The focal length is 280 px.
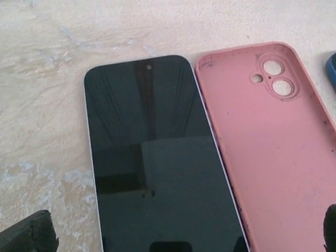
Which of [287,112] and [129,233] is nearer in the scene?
[129,233]

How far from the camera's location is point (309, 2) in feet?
0.779

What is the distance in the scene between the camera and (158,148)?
0.162 metres

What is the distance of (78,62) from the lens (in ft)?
0.658

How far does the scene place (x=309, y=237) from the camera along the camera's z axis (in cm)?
14.4

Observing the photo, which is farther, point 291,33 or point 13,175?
point 291,33

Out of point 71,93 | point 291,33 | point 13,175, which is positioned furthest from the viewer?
point 291,33

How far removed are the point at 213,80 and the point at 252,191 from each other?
0.077 metres

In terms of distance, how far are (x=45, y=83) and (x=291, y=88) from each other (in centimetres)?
16.7

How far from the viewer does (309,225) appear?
0.147m

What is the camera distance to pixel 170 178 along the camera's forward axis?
0.154 metres

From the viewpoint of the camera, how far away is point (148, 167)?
0.156 meters

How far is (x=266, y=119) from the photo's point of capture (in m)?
0.176

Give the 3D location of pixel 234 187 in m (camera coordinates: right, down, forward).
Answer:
(0.037, 0.034, 0.154)

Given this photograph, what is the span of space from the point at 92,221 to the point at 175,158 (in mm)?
55

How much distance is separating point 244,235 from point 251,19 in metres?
0.170

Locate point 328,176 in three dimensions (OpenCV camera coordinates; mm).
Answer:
(95, 30, 160)

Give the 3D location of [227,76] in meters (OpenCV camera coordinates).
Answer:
(0.041, -0.034, 0.191)

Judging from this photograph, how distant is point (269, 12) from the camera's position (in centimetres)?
23.1

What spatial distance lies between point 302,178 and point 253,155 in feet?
0.101

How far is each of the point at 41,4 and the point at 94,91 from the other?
0.107 meters

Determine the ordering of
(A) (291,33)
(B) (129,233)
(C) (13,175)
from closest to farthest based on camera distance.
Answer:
(B) (129,233) < (C) (13,175) < (A) (291,33)

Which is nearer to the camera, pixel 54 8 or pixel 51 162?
pixel 51 162
